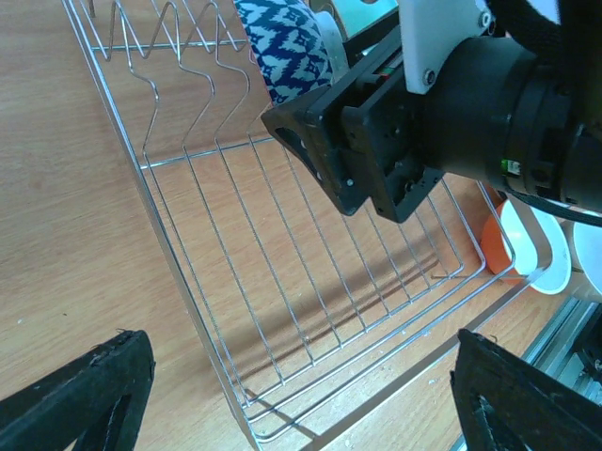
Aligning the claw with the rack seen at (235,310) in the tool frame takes 55 mm left and 125 mm down.
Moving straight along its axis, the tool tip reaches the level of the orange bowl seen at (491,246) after 305 mm.
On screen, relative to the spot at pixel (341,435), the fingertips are higher.
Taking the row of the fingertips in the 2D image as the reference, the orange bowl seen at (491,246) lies above it.
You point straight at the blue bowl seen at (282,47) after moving 12 mm left and 71 mm up.
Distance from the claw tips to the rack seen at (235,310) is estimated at 218 mm.
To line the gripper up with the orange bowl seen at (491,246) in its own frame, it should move 220 mm right and 140 mm down.
